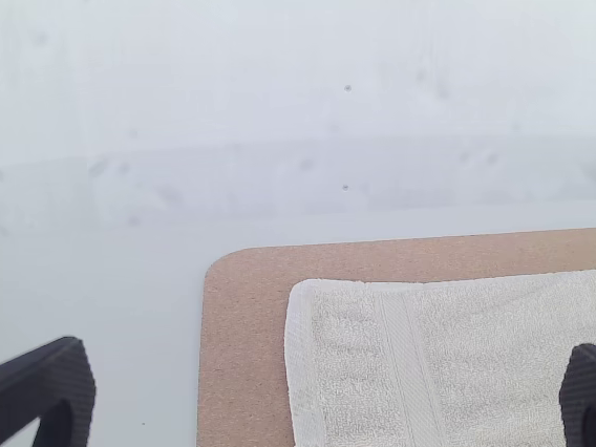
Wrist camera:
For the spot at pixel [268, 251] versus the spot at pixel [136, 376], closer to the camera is the spot at pixel [136, 376].
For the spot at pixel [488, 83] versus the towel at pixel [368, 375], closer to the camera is the towel at pixel [368, 375].
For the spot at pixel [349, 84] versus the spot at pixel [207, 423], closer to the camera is the spot at pixel [207, 423].
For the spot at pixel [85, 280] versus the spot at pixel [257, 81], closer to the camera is the spot at pixel [85, 280].
